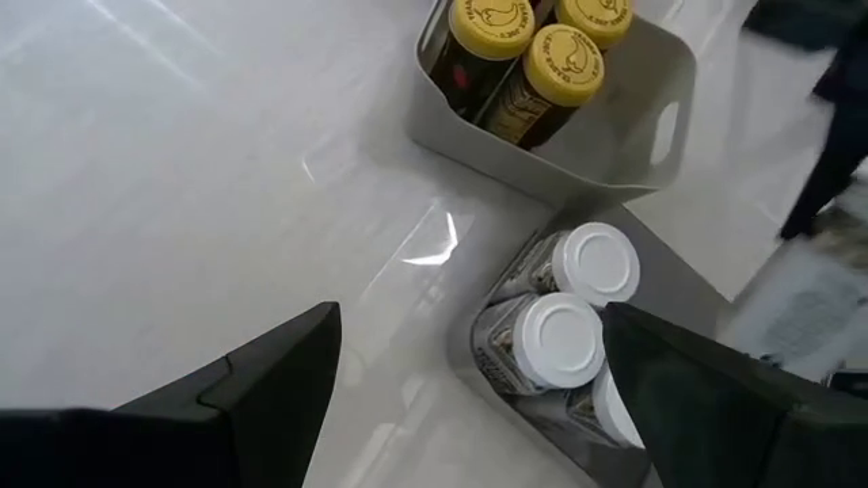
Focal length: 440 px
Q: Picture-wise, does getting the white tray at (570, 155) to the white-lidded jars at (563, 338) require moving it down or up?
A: down
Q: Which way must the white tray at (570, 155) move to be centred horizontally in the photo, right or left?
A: left
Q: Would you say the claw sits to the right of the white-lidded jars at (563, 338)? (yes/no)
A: no
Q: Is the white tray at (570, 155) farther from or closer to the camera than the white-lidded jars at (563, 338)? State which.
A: farther
